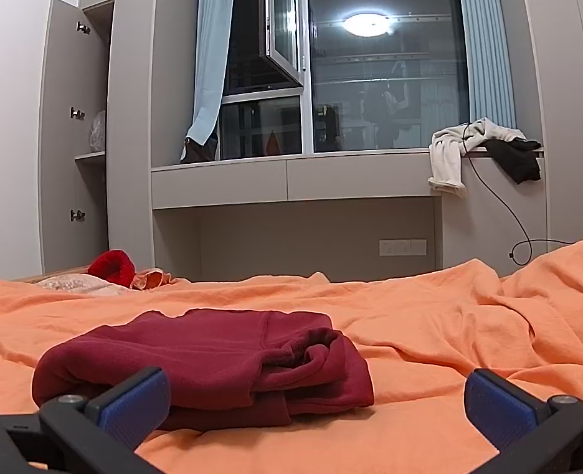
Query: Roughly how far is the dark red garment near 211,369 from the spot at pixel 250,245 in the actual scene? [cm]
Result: Roughly 243.2 cm in a straight line.
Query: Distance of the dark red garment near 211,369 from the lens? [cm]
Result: The camera is 29.6 cm from the dark red garment near 211,369.
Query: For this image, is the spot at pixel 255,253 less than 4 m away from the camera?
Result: Yes
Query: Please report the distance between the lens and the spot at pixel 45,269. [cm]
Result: About 219.8 cm from the camera.
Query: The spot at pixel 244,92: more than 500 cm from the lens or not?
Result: No
